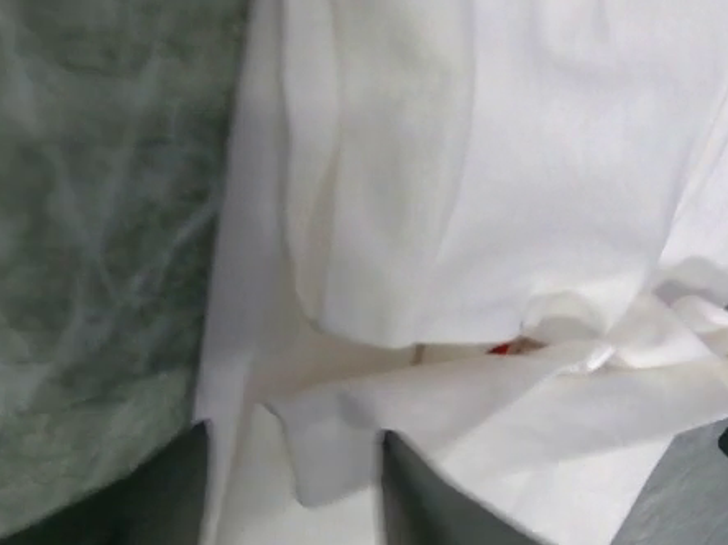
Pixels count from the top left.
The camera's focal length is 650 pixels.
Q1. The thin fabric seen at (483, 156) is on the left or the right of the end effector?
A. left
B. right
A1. B

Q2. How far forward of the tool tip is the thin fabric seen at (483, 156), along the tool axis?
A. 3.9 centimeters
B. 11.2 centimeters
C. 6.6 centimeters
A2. C

